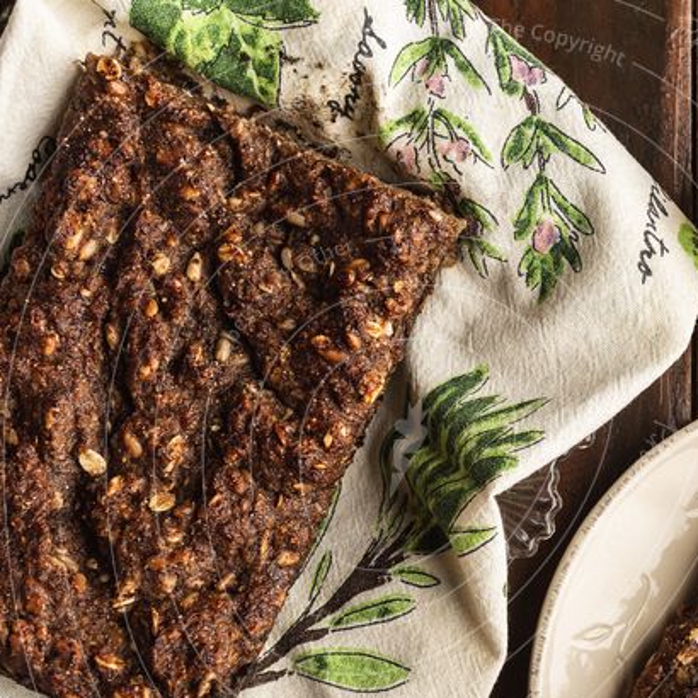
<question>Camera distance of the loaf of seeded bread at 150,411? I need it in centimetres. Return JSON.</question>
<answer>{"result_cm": 54.3}</answer>
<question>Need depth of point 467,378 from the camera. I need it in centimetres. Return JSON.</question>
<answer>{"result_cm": 58.1}</answer>
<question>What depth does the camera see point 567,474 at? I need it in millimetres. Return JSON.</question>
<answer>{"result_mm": 611}</answer>
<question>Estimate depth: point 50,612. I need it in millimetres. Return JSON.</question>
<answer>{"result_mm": 542}</answer>
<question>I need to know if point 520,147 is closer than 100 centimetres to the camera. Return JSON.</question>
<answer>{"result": true}</answer>
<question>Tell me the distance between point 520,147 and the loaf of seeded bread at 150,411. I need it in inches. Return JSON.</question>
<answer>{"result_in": 6.1}</answer>
